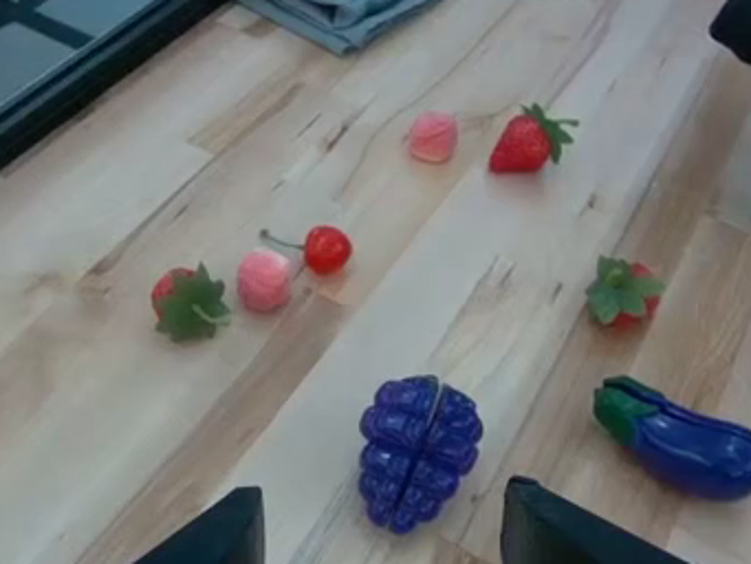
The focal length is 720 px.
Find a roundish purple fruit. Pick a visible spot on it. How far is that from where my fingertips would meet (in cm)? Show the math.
Where the fingertips would meet: at (379, 515), depth: about 11.0 cm
Roundish purple fruit: at (421, 426), depth: about 28.0 cm
Ahead = object depth - fingertip depth = 28.0 - 11.0 = 17.0 cm
Right of the fingertips: about 3.2 cm
Down from the fingertips: about -0.5 cm
Straight-line distance = sqrt(ahead^2 + right^2 + down^2) = sqrt(17.0^2 + 3.2^2 + (-0.5)^2) = 17.3 cm
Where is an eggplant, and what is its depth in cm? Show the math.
Pixel: (694, 450)
Opposite edges: (661, 479), (691, 410)
Apparent size = sqrt((691 - 661)^2 + (479 - 410)^2) = 75 px
Real size: about 3.2 cm
Depth = focal length * real size / apparent size = 720 * 3.2 / 75 = 30.7 cm
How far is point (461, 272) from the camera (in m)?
0.384
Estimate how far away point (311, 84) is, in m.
0.468
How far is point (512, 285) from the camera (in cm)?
38.0
